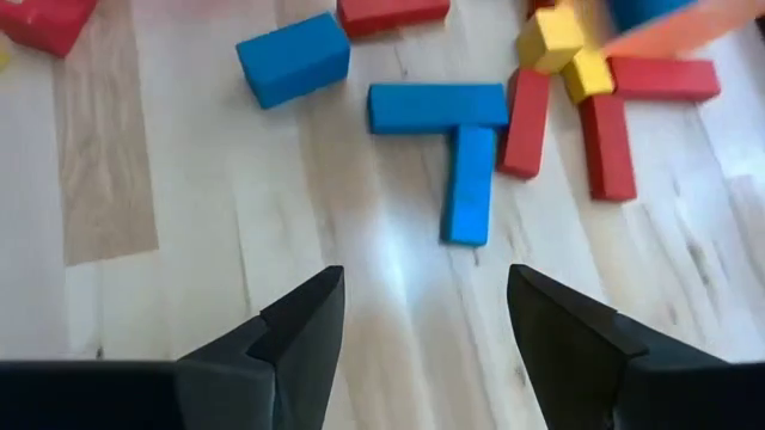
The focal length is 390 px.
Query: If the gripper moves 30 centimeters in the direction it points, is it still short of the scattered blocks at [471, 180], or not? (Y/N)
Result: N
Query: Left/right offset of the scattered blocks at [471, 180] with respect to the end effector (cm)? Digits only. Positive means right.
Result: +4.1
